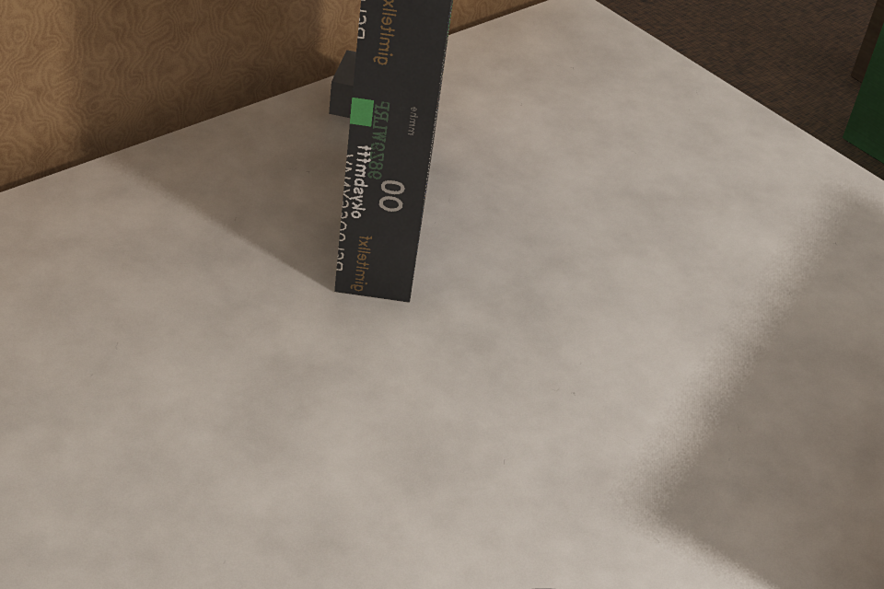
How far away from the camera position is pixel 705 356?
992mm

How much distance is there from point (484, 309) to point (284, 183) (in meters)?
0.19

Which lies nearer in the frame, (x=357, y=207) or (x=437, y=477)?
(x=437, y=477)

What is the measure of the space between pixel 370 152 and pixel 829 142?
1.95 m

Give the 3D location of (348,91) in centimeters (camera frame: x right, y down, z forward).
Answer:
(-7.4, -16.1, 114.4)

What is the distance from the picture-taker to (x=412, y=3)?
0.85m

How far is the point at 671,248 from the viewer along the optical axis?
1.08 metres

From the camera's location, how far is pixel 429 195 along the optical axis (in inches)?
43.08

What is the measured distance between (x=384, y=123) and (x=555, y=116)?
32.4cm

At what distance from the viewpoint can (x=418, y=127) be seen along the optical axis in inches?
35.57

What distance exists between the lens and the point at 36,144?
1068mm

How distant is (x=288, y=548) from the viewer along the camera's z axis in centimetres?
82.5

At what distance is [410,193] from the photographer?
93.7cm

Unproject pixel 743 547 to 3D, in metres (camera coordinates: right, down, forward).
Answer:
(0.181, 0.151, 0.865)

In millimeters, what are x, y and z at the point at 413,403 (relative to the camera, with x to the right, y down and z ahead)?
(-18, 70, 924)

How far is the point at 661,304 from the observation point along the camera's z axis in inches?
40.51

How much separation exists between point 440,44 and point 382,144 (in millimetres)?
83

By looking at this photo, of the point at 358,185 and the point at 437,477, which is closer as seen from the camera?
the point at 437,477

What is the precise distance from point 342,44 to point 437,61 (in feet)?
1.23

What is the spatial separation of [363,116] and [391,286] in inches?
5.44

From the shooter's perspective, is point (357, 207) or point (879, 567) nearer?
point (879, 567)
